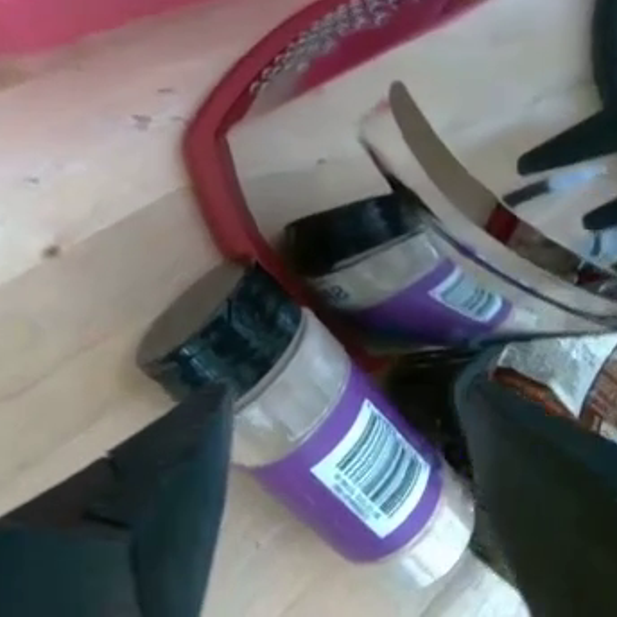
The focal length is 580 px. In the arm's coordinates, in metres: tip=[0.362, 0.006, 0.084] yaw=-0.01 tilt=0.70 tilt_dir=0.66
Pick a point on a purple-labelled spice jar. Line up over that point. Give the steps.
Purple-labelled spice jar: pixel (323, 427)
Spot straight below the gripper: (172, 378)
Gap right in the image ≈ 0.024 m
Gap up in the image ≈ -0.012 m
Image right, in the arm's axes = (cos(yaw), sin(yaw)) = (cos(-0.01), sin(-0.01)) = (1.000, -0.010)
Image up, in the arm's axes = (-sin(yaw), cos(yaw)) = (0.010, 1.000)
Move = gap right × image right + gap up × image up = 0.024 × (1.000, -0.010) + (-0.012) × (0.010, 1.000) = (0.024, -0.012) m
New position = tip + move = (0.362, 0.006) + (0.024, -0.012) = (0.386, -0.006) m
Length of the move = √(0.024² + (-0.012)²) = 0.027 m
Already lined up (within 0.02 m)? 0.027 ≥ 0.02, so no
